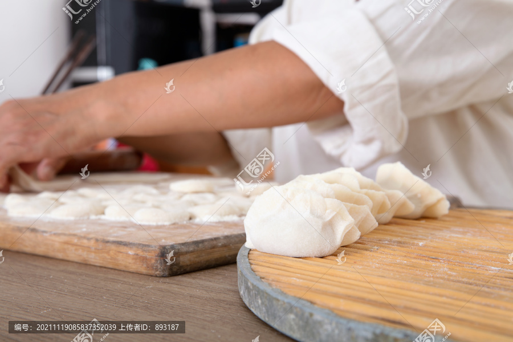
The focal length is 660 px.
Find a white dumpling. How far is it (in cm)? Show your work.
Position in the image: (296, 223)
Opposite edges: (244, 220), (352, 225)
Apparent size = sqrt((352 - 244)^2 + (225 - 220)^2) = 108 px
Physical size: about 7.0 cm
Depth = focal length * physical size / apparent size = 660 * 7.0 / 108 = 42.8 cm
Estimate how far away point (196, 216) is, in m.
0.54
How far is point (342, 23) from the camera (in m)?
0.59
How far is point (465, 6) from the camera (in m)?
0.59
